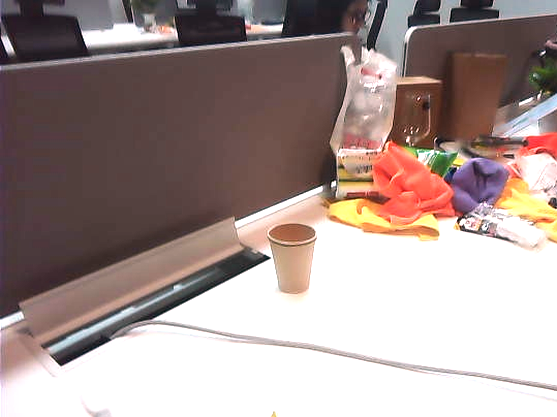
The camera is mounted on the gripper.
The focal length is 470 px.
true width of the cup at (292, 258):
7 cm
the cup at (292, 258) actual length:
11 cm
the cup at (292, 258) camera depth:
73 cm
